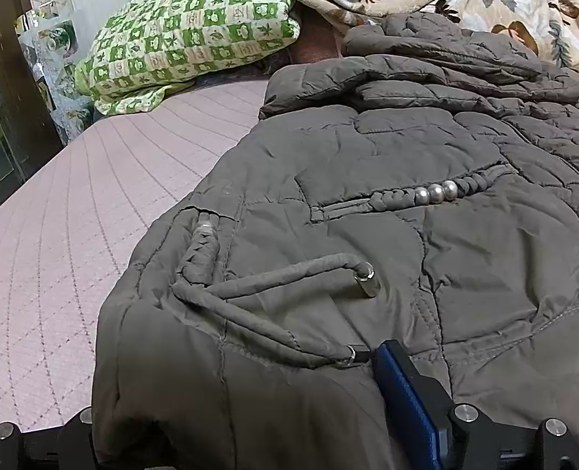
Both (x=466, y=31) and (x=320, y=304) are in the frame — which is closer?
(x=320, y=304)

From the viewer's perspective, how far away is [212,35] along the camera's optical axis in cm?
53.9

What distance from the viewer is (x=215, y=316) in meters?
0.11

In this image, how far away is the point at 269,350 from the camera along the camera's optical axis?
103mm

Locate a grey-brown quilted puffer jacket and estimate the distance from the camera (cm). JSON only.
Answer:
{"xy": [470, 243], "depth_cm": 13.4}

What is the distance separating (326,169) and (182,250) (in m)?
0.11

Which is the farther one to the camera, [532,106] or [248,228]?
[532,106]

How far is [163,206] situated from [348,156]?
0.15 metres

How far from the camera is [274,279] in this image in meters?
0.13

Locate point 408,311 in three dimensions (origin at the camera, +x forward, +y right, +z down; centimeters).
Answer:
(11.9, 4.5, 2.9)

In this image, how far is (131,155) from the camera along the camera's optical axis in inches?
16.59

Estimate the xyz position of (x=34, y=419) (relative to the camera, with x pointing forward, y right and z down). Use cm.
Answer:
(11.8, -13.6, 9.6)

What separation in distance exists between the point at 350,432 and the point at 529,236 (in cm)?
12.4

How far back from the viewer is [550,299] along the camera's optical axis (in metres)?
0.10

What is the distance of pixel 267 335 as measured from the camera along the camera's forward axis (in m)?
0.10

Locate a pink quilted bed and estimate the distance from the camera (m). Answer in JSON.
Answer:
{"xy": [53, 243], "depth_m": 0.258}

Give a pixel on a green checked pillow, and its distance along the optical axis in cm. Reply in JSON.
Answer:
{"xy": [189, 38], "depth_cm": 54.7}

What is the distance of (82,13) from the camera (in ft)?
2.61

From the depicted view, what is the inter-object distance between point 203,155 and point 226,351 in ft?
1.01
